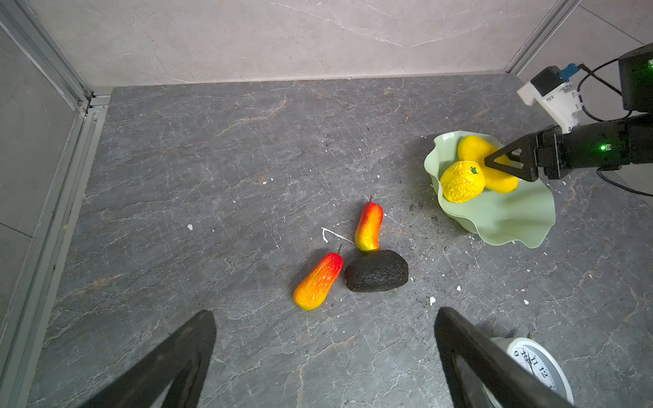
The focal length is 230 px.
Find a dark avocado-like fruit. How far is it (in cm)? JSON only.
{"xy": [377, 272], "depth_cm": 30.4}
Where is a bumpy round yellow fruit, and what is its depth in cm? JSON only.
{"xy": [463, 179], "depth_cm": 39.4}
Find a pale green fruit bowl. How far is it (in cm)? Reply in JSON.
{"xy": [515, 216], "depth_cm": 41.2}
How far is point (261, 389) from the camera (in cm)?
26.5
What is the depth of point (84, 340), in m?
0.264
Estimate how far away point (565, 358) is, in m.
0.329
